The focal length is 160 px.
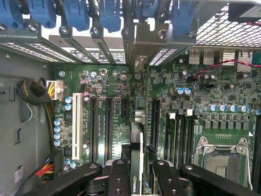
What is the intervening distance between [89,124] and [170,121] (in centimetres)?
10.8

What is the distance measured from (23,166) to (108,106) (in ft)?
0.371

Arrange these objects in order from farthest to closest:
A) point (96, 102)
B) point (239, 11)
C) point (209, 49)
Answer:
point (96, 102) → point (209, 49) → point (239, 11)

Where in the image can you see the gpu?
(137, 162)

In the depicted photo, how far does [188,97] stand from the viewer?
0.214m

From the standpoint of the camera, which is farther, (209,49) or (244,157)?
(244,157)

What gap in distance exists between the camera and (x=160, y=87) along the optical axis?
214 millimetres

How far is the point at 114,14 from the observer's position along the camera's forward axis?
0.295 ft

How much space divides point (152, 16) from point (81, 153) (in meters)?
0.186

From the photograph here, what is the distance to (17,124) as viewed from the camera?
15.6 cm

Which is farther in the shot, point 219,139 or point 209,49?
point 219,139

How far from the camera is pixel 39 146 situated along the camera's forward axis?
0.638 ft

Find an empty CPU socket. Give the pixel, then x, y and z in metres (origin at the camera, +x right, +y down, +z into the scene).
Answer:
(222,157), at (0.127, 0.079, 0.218)

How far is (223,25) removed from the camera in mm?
120

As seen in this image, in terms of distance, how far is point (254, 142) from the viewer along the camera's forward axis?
21.9 centimetres

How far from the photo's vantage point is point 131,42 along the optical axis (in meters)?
0.112

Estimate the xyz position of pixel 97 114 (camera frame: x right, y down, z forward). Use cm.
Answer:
(-4.4, 2.0, 21.4)

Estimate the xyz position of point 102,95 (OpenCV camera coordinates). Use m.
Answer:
(-0.036, -0.006, 0.214)

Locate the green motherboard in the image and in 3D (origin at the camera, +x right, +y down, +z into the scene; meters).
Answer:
(102, 94), at (-0.037, -0.008, 0.214)

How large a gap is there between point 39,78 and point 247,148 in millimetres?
285
